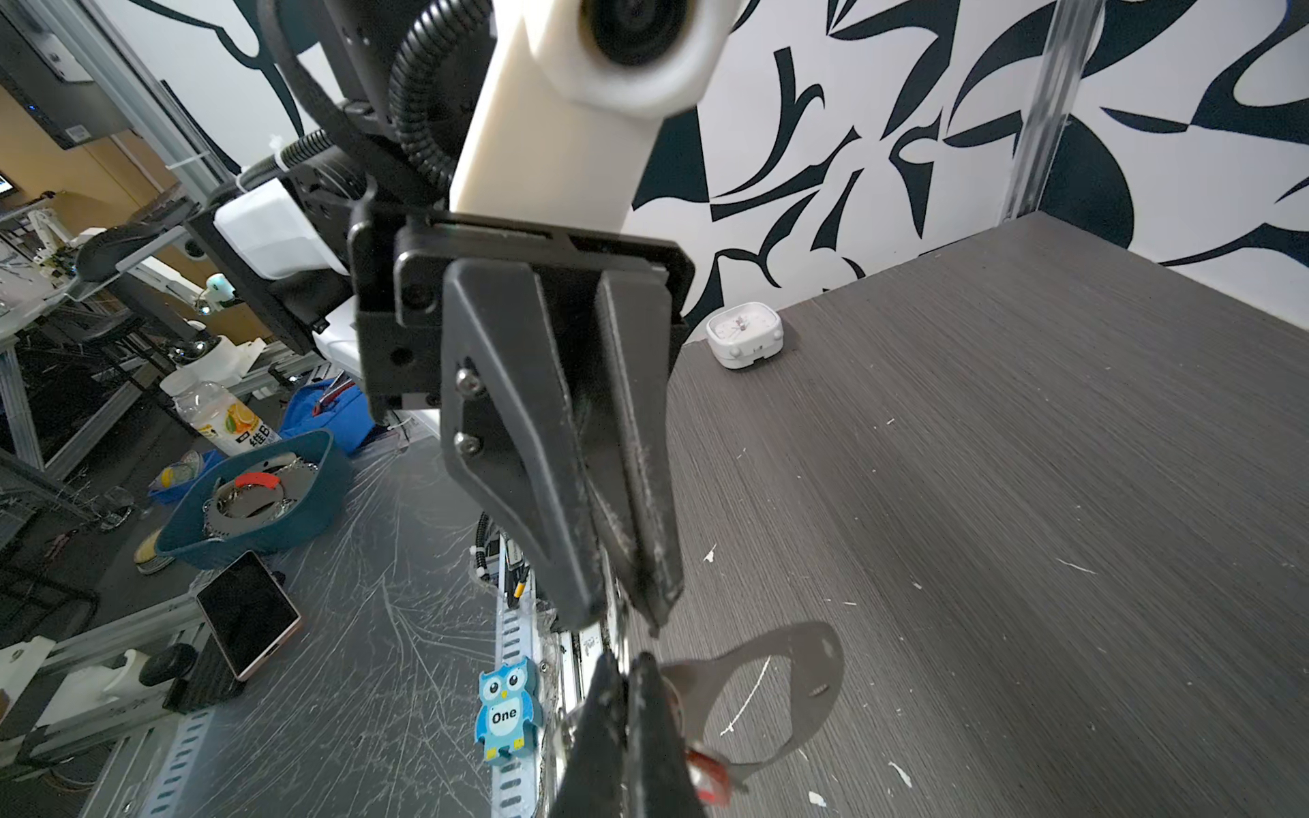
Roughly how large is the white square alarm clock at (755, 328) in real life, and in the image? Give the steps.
True span ~ 9.8 cm
Endpoints: (710, 348), (781, 318)
Span in the image = sqrt((781 - 710)**2 + (348 - 318)**2) = 77 px
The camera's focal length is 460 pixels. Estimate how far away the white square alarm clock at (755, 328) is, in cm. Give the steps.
Depth = focal length * true span / span in the image = 460 * 9.8 / 77 = 58.5 cm
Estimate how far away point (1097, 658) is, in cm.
32.6
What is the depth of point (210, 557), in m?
0.614
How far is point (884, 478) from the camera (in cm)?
46.0
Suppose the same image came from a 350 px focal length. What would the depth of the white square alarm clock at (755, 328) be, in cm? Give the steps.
Depth = focal length * true span / span in the image = 350 * 9.8 / 77 = 44.5 cm
